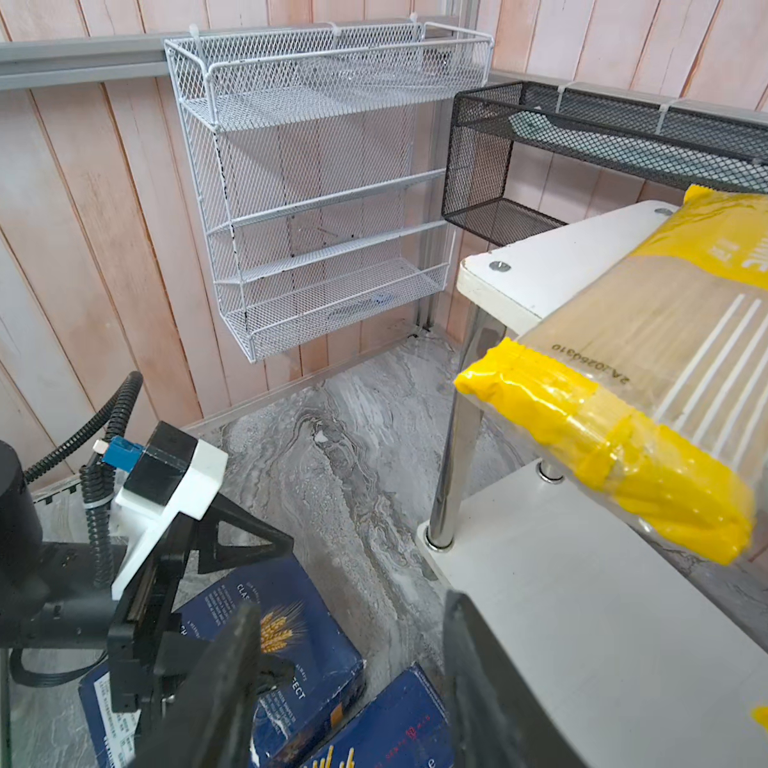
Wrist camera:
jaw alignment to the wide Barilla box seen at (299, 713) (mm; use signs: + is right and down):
[-31, 278]
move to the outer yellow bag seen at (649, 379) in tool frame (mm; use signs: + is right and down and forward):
[110, -19, 71]
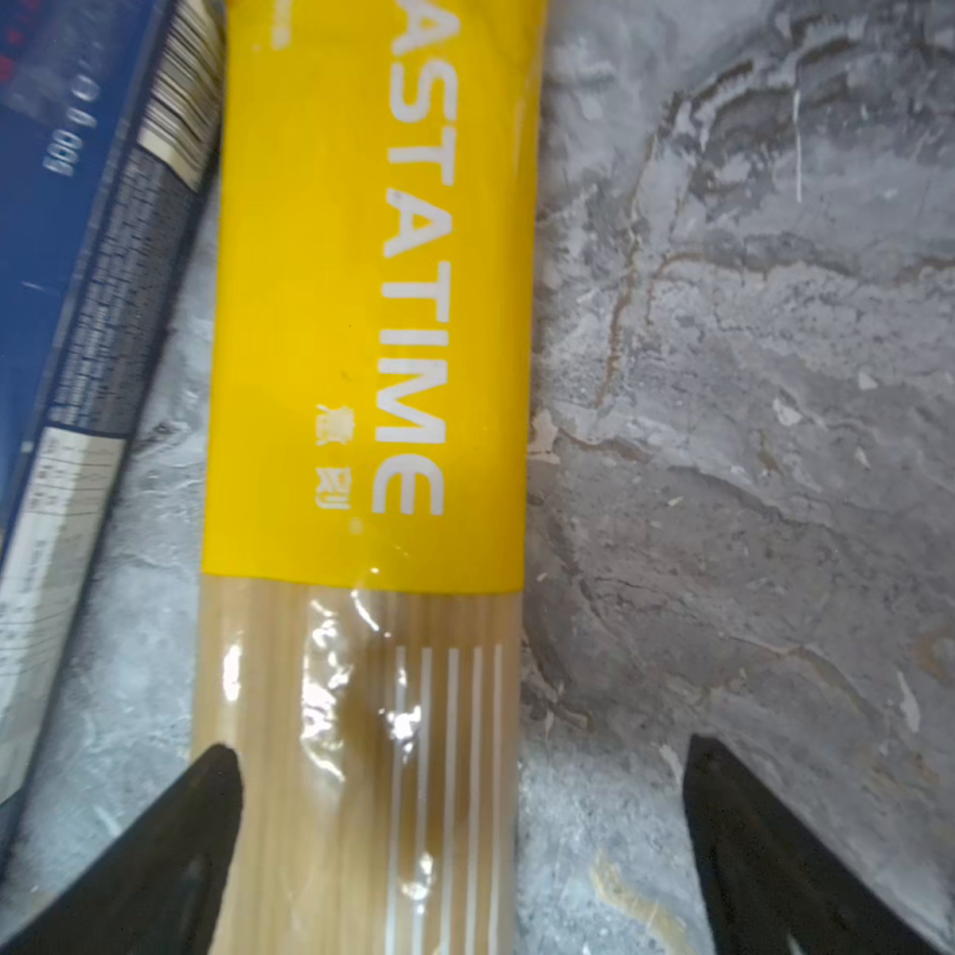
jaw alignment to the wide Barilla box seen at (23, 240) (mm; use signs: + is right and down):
[-99, -76]
